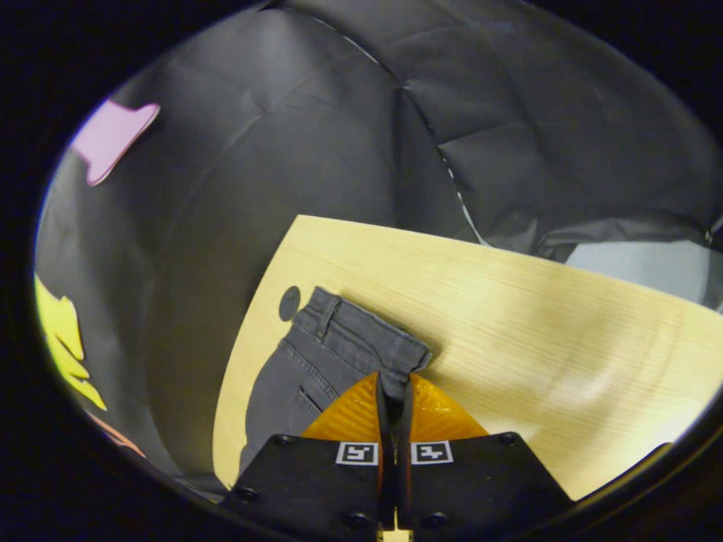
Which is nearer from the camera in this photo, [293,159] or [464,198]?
[293,159]

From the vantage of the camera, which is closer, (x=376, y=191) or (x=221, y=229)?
(x=221, y=229)

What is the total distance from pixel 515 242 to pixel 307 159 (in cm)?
83.5

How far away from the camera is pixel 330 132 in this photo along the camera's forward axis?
459mm

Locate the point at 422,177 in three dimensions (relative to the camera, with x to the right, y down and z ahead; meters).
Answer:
(0.177, -0.323, 0.670)

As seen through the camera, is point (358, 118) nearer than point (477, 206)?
Yes

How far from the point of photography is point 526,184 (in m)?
0.61

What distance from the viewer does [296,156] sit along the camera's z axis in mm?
451

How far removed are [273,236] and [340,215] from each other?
0.16 metres

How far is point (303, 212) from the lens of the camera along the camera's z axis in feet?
1.67

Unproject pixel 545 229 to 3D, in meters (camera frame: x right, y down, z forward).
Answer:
(0.709, -0.190, 0.741)

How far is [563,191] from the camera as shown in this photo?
559 millimetres

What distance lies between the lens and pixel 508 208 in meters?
0.73

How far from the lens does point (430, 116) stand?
52.6cm

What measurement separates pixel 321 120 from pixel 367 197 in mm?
245

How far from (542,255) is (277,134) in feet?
3.32

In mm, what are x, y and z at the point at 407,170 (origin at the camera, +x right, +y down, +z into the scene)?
(119, -319, 618)

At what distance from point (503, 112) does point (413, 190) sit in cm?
37.9

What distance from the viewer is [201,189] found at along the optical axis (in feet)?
1.18

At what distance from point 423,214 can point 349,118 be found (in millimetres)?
424

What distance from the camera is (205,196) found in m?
0.37
